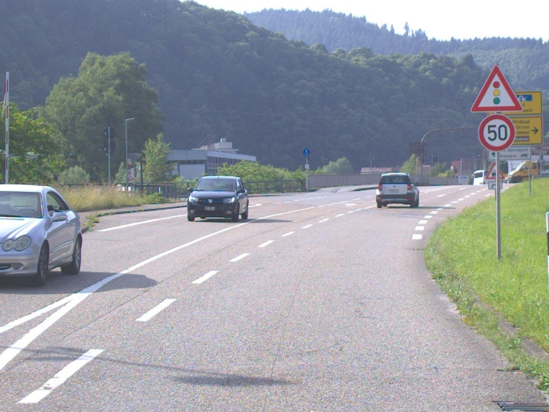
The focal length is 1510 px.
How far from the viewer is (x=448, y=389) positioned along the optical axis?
1056cm

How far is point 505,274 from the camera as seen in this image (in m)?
19.5

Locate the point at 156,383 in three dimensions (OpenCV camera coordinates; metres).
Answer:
(-0.83, 1.24, 10.58)

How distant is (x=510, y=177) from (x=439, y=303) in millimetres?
46182

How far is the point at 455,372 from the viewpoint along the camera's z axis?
37.3 feet

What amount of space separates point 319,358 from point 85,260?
42.5ft

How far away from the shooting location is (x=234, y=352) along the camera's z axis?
40.7ft

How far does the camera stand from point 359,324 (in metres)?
15.0

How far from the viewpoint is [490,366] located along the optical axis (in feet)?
38.5

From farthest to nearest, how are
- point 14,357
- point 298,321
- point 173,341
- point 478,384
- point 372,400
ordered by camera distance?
point 298,321 → point 173,341 → point 14,357 → point 478,384 → point 372,400

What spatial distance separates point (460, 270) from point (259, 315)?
280 inches

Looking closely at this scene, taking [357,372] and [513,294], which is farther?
[513,294]

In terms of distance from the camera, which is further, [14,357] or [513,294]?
[513,294]

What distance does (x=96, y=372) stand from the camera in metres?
11.2

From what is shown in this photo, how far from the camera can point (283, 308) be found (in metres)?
16.5

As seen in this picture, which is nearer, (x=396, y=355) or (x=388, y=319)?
(x=396, y=355)

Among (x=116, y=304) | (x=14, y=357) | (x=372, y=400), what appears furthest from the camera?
(x=116, y=304)

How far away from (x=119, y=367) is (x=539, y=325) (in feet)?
14.0

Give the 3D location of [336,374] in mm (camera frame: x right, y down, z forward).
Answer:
(459, 1241, 11183)

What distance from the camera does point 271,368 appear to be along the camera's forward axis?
37.4 feet

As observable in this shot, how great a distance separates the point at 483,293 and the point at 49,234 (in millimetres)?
6524

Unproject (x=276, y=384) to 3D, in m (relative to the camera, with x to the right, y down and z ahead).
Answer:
(0.02, 1.25, 10.60)

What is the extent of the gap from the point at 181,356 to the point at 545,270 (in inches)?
361
